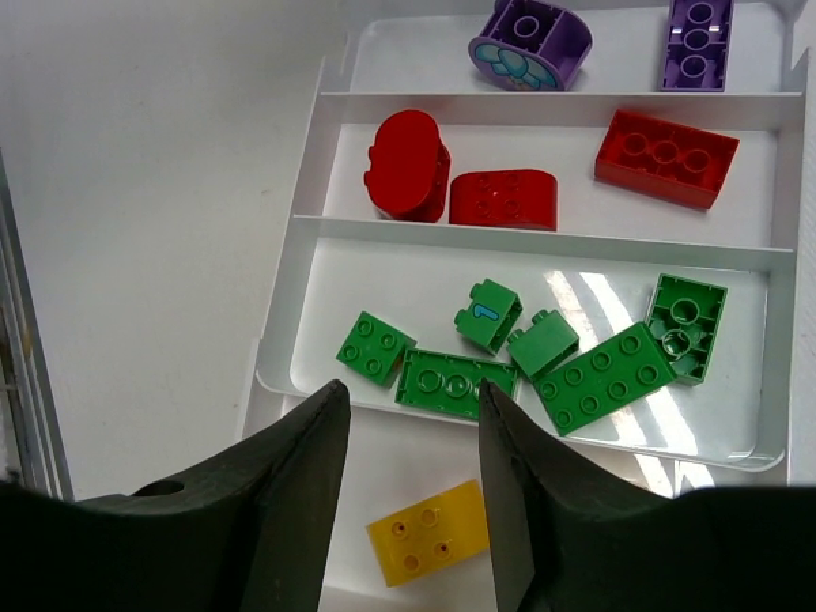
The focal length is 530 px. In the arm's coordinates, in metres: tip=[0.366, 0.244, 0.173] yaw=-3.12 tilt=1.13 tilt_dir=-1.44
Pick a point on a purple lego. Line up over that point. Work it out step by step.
Purple lego: at (699, 27)
Where the gripper would land: (485, 426)
Offset right in the image ≈ 0.124 m
Offset up in the image ≈ 0.209 m
Image right, in the arm's axes = (cos(yaw), sin(yaw)) = (cos(-3.12), sin(-3.12)) = (-1.000, -0.022)
Image up, in the arm's axes = (-sin(yaw), cos(yaw)) = (0.022, -1.000)
Move = offset right × image right + offset up × image up = 0.124 × (-1.000, -0.022) + 0.209 × (0.022, -1.000) = (-0.119, -0.212) m
Target = tip + move = (0.366, 0.244) + (-0.119, -0.212) = (0.247, 0.032) m
Distance to move = √((-0.119)² + (-0.212)²) = 0.243 m
Lined up before moving (within 0.02 m)? 0.243 ≥ 0.02, so no
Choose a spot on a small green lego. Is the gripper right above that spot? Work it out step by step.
Small green lego: at (494, 312)
Where the gripper would land: (485, 426)
Offset right in the image ≈ 0.010 m
Offset up in the image ≈ 0.055 m
Image right, in the arm's axes = (cos(yaw), sin(yaw)) = (cos(-3.12), sin(-3.12)) = (-1.000, -0.022)
Image up, in the arm's axes = (-sin(yaw), cos(yaw)) = (0.022, -1.000)
Move = offset right × image right + offset up × image up = 0.010 × (-1.000, -0.022) + 0.055 × (0.022, -1.000) = (-0.009, -0.055) m
Target = tip + move = (0.366, 0.244) + (-0.009, -0.055) = (0.357, 0.189) m
Distance to move = √((-0.009)² + (-0.055)²) = 0.056 m
Lined up (within 0.02 m)? 0.056 ≥ 0.02, so no
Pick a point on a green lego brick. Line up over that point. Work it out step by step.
Green lego brick: at (627, 366)
Where the gripper would land: (485, 426)
Offset right in the image ≈ 0.073 m
Offset up in the image ≈ 0.025 m
Image right, in the arm's axes = (cos(yaw), sin(yaw)) = (cos(-3.12), sin(-3.12)) = (-1.000, -0.022)
Image up, in the arm's axes = (-sin(yaw), cos(yaw)) = (0.022, -1.000)
Move = offset right × image right + offset up × image up = 0.073 × (-1.000, -0.022) + 0.025 × (0.022, -1.000) = (-0.072, -0.027) m
Target = tip + move = (0.366, 0.244) + (-0.072, -0.027) = (0.294, 0.217) m
Distance to move = √((-0.072)² + (-0.027)²) = 0.077 m
Lined up before moving (within 0.02 m)? 0.077 ≥ 0.02, so no
